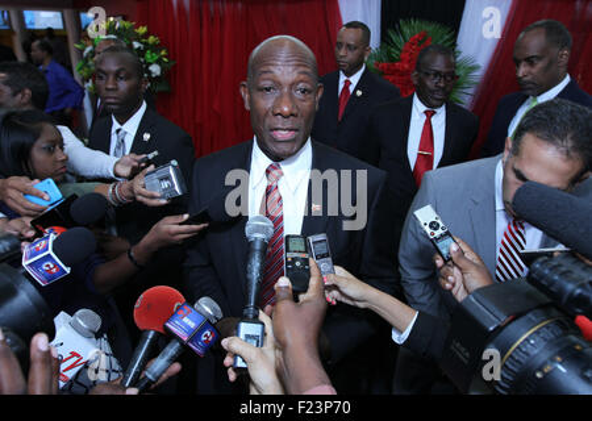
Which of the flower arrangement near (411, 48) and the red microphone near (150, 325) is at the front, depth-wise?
The red microphone.
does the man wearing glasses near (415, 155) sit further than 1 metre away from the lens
Yes.
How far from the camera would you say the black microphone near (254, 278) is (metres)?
0.998 metres.
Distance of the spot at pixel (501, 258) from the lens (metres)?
1.332 metres.
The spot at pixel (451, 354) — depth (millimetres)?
920 millimetres.
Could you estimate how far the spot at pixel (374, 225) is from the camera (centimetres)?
131.3 centimetres.
